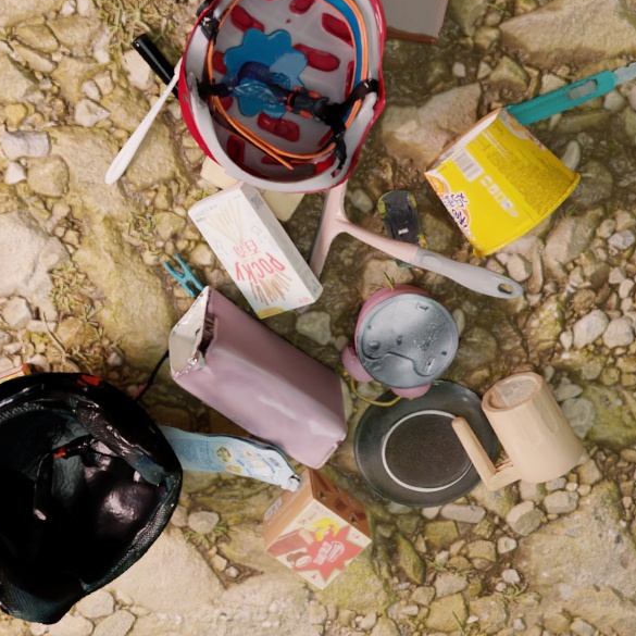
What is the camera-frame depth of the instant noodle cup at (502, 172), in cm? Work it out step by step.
Edges: (455, 222), (545, 146)
True size across the view ≈ 12.6 cm
Apparent size = √((545 − 455)² + (222 − 146)²) = 118 px
Focal length ≈ 1000 px
Distance from the camera = focal length × true size ÷ apparent size = 1000 × 12.6 ÷ 118 = 106.8 cm
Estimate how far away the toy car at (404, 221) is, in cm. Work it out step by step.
Edges: (396, 190), (408, 243)
True size across the view ≈ 6.2 cm
Apparent size = √((408 − 396)² + (243 − 190)²) = 54 px
Distance from the camera = focal length × true size ÷ apparent size = 1000 × 6.2 ÷ 54 = 114.8 cm
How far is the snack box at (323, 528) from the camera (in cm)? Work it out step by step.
Edges: (349, 494), (283, 564)
True size across the view ≈ 11.7 cm
Apparent size = √((349 − 283)² + (564 − 494)²) = 96 px
Distance from the camera = focal length × true size ÷ apparent size = 1000 × 11.7 ÷ 96 = 121.9 cm
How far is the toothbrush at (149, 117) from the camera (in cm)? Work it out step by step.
Edges: (182, 65), (106, 184)
True size across the view ≈ 15.4 cm
Apparent size = √((182 − 106)² + (184 − 65)²) = 141 px
Distance from the camera = focal length × true size ÷ apparent size = 1000 × 15.4 ÷ 141 = 109.2 cm
